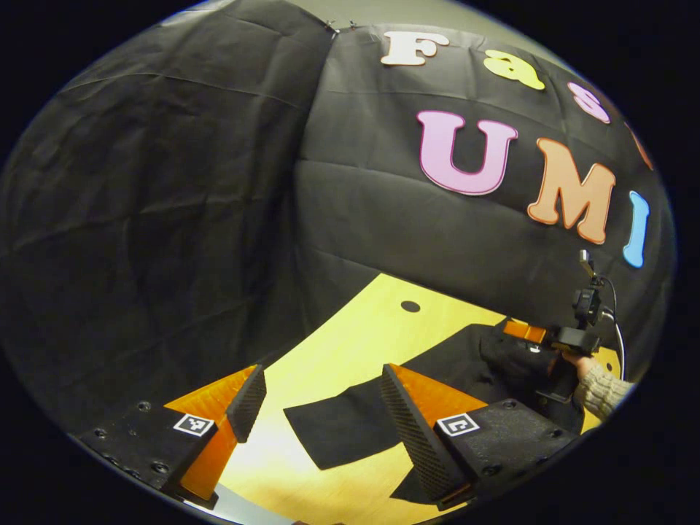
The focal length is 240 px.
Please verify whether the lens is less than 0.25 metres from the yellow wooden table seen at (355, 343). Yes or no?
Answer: no
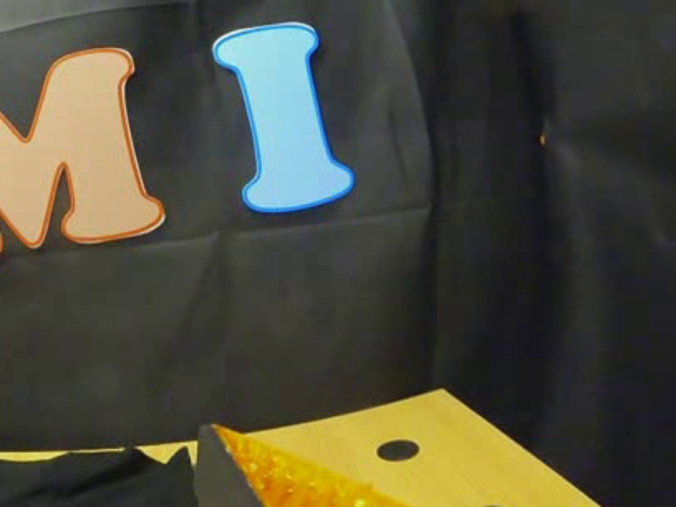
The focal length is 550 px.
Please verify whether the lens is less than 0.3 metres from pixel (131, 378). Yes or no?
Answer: no
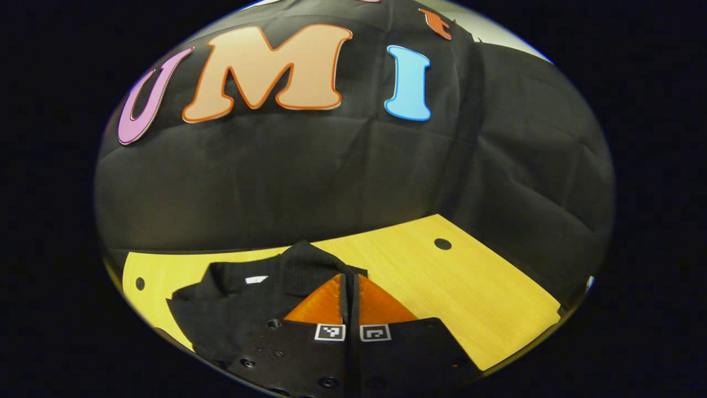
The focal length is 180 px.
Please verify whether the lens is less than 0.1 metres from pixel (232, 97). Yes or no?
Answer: no
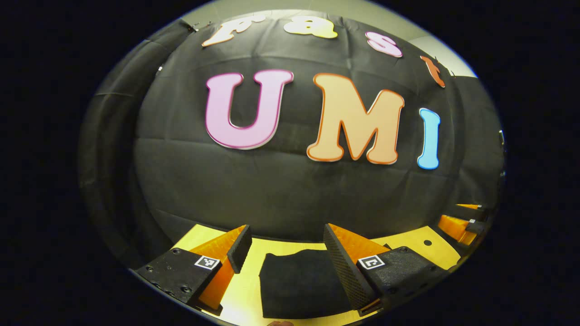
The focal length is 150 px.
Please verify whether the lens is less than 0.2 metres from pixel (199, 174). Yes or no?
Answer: no
